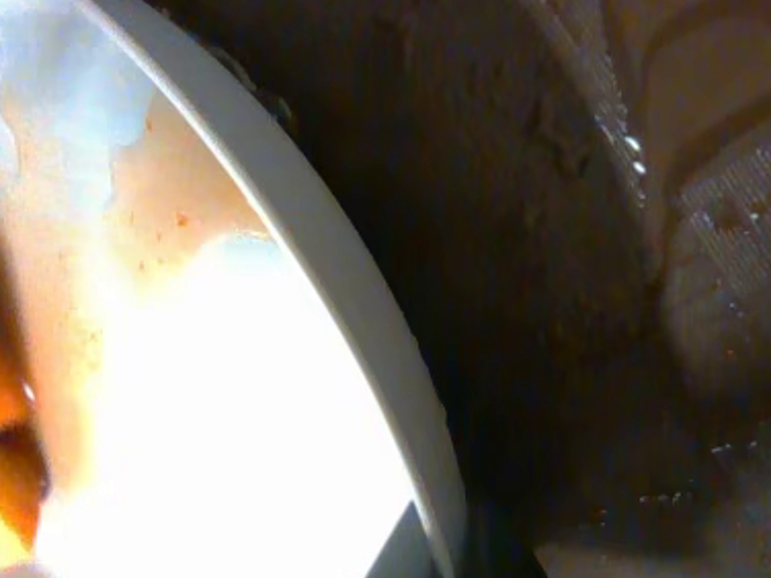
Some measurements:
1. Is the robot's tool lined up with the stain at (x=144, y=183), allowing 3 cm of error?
no
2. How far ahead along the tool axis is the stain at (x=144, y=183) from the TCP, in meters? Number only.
0.034
